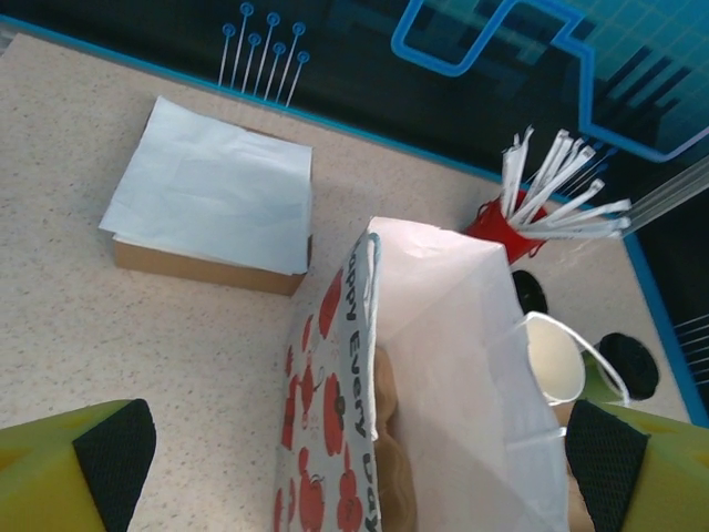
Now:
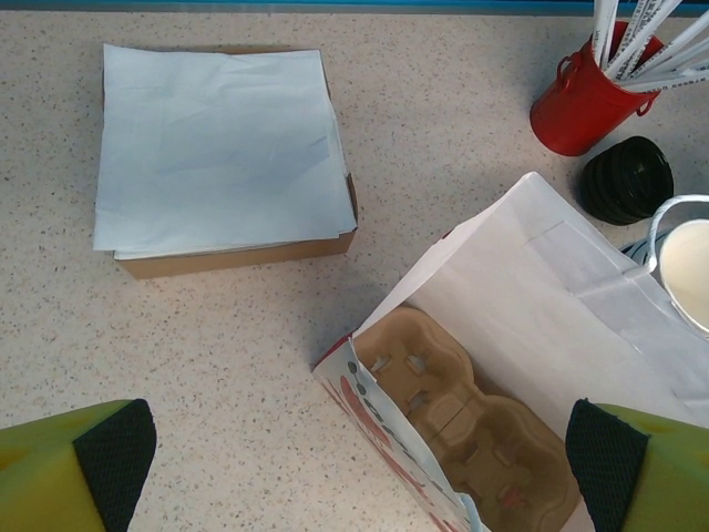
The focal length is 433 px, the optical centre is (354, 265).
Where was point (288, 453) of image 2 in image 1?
[197, 443]
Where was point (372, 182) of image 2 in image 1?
[326, 251]
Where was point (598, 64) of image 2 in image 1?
[505, 214]
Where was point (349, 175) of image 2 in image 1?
[311, 236]
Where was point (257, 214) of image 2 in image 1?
[234, 240]
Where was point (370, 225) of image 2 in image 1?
[316, 282]
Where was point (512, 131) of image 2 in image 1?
hidden
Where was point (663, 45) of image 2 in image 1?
[547, 213]
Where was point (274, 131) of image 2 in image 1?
[264, 189]
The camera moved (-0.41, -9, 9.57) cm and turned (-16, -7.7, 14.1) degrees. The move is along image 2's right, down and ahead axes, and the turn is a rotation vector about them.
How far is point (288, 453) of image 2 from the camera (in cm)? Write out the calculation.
Same point in image 1: (197, 443)
Lens distortion: small
Corrected for the turn = (197, 443) rotated by (16, 7.7, -14.1) degrees = (298, 333)
Parallax in y = 333 − 453 = -120 px
Pixels from centre = 333 − 265 = 68 px
Depth = (focal length × move down − pixels from centre × move ahead) / parallax = (433 × (-9) − 68 × 9.57) / (-120) = (-3897 − 650.76) / (-120) = -4547.76 / (-120) = 37.9 cm
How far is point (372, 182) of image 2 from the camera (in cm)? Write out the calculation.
Same point in image 1: (326, 251)
Lens distortion: small
Corrected for the turn = (326, 251) rotated by (16, 7.7, -14.1) degrees = (366, 127)
Parallax in y = 127 − 182 = -55 px
Pixels from centre = 127 − 265 = -138 px
Depth = (focal length × move down − pixels from centre × move ahead) / parallax = (433 × (-9) − (-138) × 9.57) / (-55) = (-3897 − (-1320.66)) / (-55) = -2576.34 / (-55) = 46.8 cm
